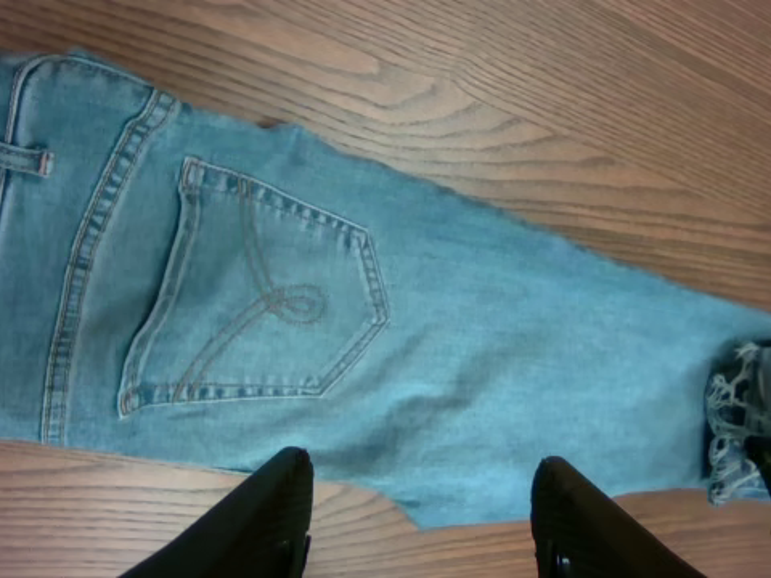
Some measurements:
The back pocket at column 269, row 315 right of the gripper? Answer in JSON.
=> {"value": false}
The denim at column 208, row 296 right of the gripper? Answer in JSON.
=> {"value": false}
Distance from the jaw tips to the denim at column 208, row 296 along the approach axis? Measure in m. Answer in JSON.
=> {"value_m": 0.190}
How far forward must the end effector still travel before its fingertips draw even with the back pocket at column 269, row 315? Measure in m. Answer in JSON.
=> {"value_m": 0.202}
